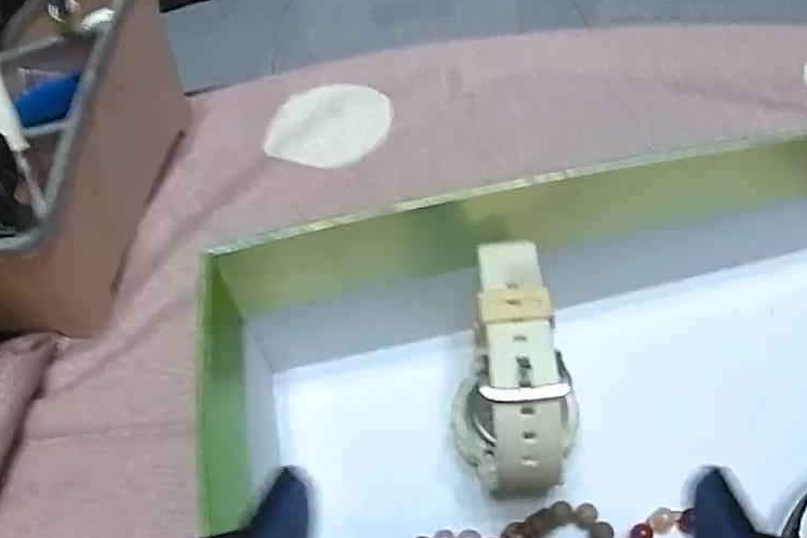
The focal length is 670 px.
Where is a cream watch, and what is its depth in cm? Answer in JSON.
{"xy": [512, 415], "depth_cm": 17.9}
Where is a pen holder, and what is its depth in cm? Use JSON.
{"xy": [97, 165], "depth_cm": 25.4}
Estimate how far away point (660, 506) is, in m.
0.216
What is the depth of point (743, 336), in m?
0.256
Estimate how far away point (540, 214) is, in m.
0.218
